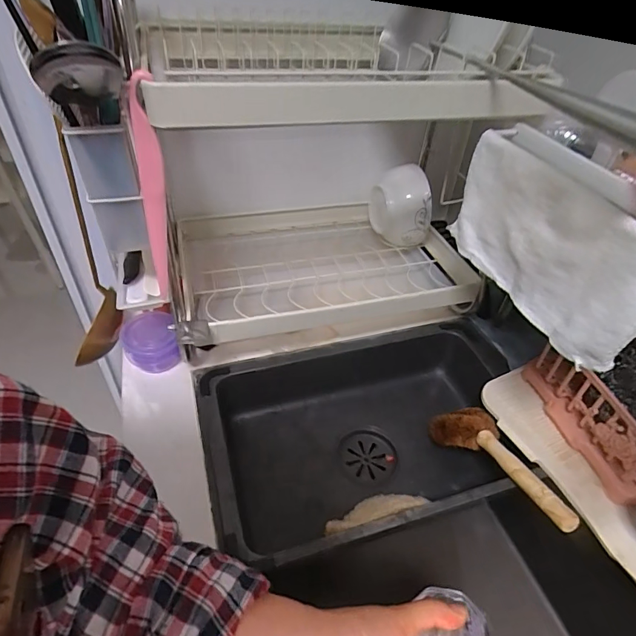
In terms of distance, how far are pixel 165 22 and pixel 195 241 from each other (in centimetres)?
29.0

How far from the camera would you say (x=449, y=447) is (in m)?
0.540

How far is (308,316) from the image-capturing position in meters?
0.500

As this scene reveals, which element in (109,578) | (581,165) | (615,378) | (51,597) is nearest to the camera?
(51,597)

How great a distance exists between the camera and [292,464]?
0.550 meters

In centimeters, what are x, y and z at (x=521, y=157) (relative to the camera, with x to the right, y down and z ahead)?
(17.6, -13.9, 36.9)

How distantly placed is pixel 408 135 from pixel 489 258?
0.920 ft

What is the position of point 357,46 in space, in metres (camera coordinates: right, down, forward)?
(0.043, -0.297, 0.465)

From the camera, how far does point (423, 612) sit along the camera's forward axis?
30.3 cm

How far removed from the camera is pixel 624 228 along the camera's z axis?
0.296m

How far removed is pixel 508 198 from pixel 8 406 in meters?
0.407

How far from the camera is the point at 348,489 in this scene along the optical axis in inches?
21.02

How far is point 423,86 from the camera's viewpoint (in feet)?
1.111

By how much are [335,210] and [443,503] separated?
427 millimetres

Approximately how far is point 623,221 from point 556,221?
1.95 inches

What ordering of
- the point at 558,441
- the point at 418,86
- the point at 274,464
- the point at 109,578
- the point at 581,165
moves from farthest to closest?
the point at 274,464 > the point at 558,441 > the point at 581,165 > the point at 418,86 > the point at 109,578

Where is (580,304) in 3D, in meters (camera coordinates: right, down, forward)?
(0.207, -0.011, 0.336)

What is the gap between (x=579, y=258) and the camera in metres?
0.331

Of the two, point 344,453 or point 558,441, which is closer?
point 558,441

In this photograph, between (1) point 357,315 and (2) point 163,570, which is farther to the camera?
(1) point 357,315

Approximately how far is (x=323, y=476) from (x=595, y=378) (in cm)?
33.0

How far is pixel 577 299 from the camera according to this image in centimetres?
34.1

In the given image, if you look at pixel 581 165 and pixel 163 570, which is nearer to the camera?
pixel 163 570
